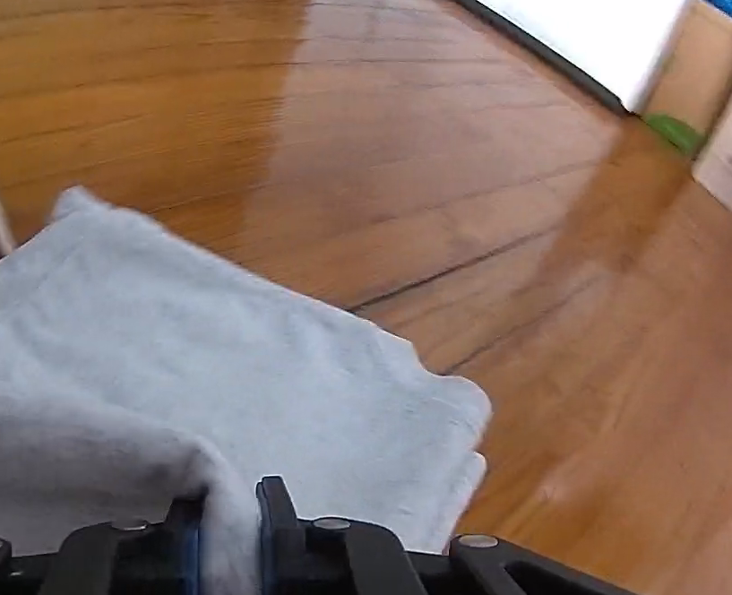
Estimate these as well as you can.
Guess how far the surface at (396, 83) is from the lens. Answer in centimeters. Digits only.
84.9
The surface at (715, 563) is less than 100 centimeters from camera, true?
Yes
distance from camera to the surface at (436, 160) in centimeters? Digits only.
70.1
